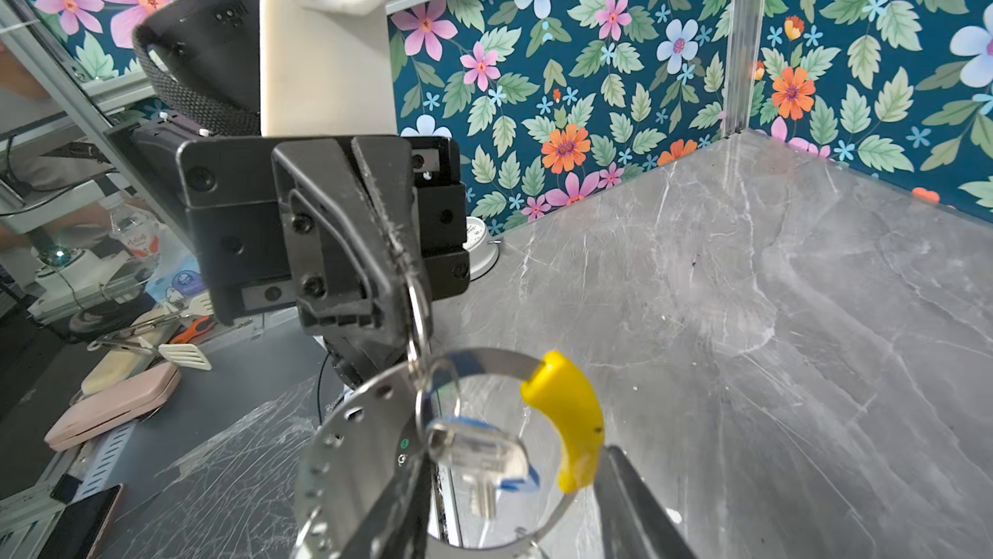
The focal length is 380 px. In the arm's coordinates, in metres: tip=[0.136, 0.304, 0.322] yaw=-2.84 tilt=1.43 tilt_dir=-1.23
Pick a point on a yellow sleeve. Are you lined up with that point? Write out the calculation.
Yellow sleeve: at (566, 418)
Where the gripper would land if lowered vertically: (508, 464)
Offset right in the image ≈ 0.015 m
Offset up in the image ≈ 0.014 m
Image right, in the arm's axes = (cos(yaw), sin(yaw)) = (cos(-2.84), sin(-2.84)) = (-0.955, -0.297)
Image up, in the arm's axes = (-sin(yaw), cos(yaw)) = (0.297, -0.955)
Move = offset right × image right + offset up × image up = 0.015 × (-0.955, -0.297) + 0.014 × (0.297, -0.955) = (-0.010, -0.018) m
New position = tip + move = (0.136, 0.304) + (-0.010, -0.018) = (0.126, 0.286) m
Length of the move = √((-0.010)² + (-0.018)²) = 0.021 m
Lined up (within 0.02 m)? 0.021 ≥ 0.02, so no
